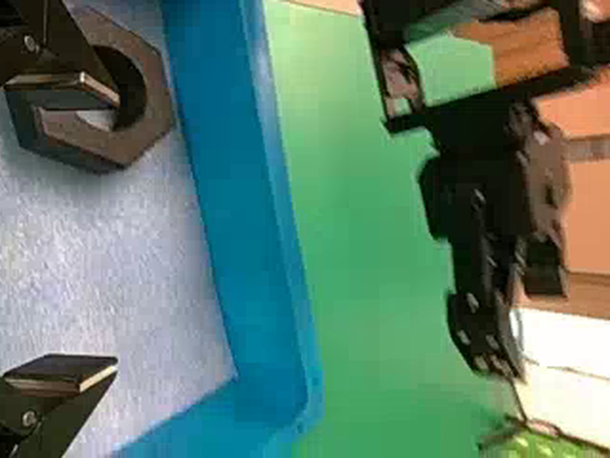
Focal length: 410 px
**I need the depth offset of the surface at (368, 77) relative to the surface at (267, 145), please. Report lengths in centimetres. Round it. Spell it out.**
Twenty-five centimetres

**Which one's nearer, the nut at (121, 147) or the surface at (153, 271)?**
The nut at (121, 147)

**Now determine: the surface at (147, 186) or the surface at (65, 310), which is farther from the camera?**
The surface at (147, 186)

